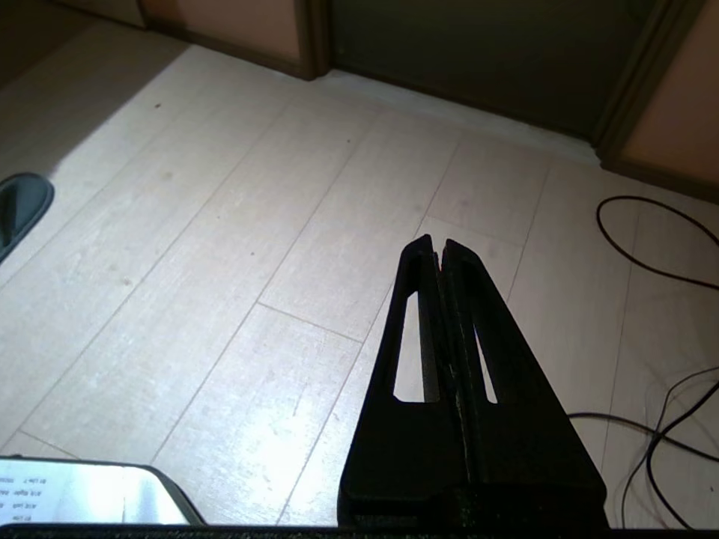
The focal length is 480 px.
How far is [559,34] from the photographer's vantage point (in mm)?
896

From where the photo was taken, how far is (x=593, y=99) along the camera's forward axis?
3.182ft

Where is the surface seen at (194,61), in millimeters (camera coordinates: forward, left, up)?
(1201, 395, 501)

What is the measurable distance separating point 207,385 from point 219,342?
71mm

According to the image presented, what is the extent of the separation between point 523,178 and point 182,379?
750mm

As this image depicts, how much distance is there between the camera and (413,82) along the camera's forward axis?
1.13 m

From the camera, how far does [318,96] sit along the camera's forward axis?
1.14 m

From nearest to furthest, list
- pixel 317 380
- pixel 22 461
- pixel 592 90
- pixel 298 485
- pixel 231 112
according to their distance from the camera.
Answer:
pixel 22 461 < pixel 298 485 < pixel 317 380 < pixel 592 90 < pixel 231 112

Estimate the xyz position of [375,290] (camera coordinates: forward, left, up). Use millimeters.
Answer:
(851, -30, -36)

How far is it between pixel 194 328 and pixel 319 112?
566 mm

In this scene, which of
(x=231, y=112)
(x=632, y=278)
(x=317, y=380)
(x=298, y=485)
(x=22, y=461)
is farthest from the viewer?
(x=231, y=112)

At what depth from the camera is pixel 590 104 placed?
982 millimetres

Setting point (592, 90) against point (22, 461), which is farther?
point (592, 90)

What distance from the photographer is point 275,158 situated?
1.03 meters

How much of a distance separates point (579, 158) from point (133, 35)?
1124 mm

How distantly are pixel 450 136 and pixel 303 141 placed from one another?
0.32 metres

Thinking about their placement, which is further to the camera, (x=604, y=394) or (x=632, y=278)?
(x=632, y=278)

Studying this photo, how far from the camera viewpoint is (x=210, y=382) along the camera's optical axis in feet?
2.50

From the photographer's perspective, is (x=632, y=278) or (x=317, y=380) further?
(x=632, y=278)

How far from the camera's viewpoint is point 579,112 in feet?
3.31

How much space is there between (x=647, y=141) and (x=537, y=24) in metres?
0.32

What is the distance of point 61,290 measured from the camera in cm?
85.4

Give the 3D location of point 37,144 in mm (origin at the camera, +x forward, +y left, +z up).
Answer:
(1043, 654, 256)
